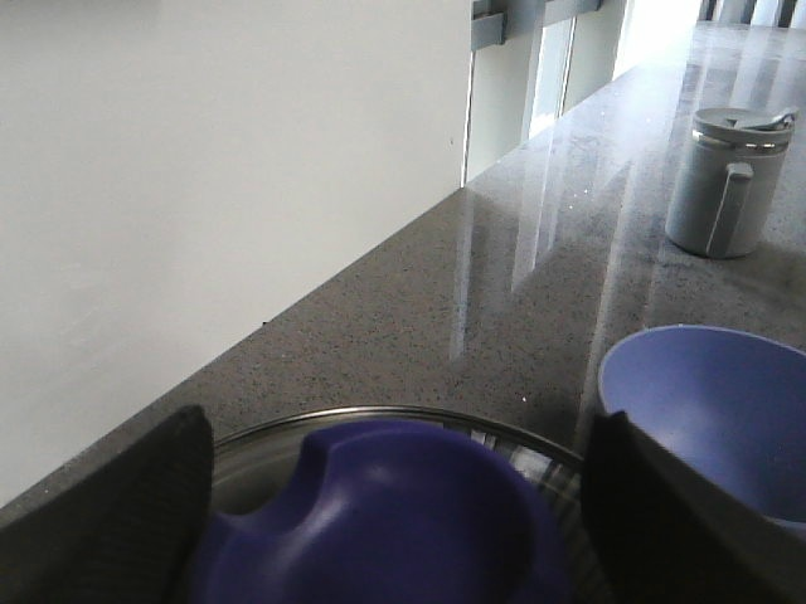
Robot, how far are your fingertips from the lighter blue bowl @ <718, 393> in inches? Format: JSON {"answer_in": 13.6}
